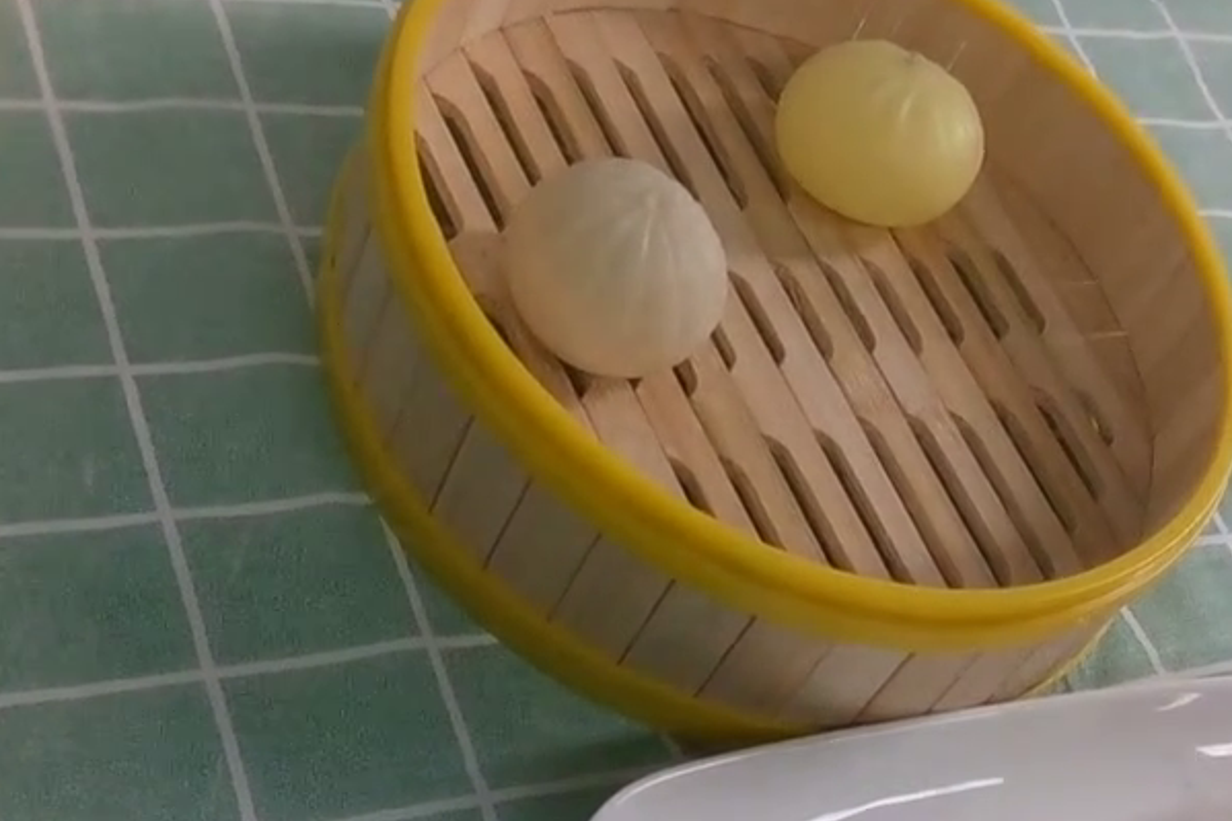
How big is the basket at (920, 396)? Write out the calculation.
Real size ≈ 20.4 cm
Edges: (387, 47), (1126, 601)
Size in pixels = √((1126 − 387)² + (601 − 47)²) = 924 px
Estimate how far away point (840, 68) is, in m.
0.477
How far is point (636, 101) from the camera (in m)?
0.499
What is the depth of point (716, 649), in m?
0.395
